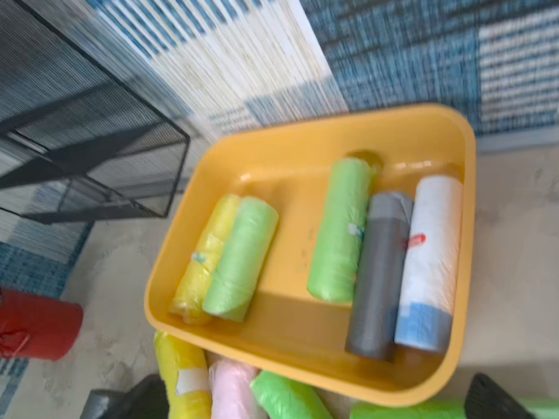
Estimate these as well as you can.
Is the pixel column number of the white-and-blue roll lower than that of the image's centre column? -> no
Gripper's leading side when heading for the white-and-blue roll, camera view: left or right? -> right
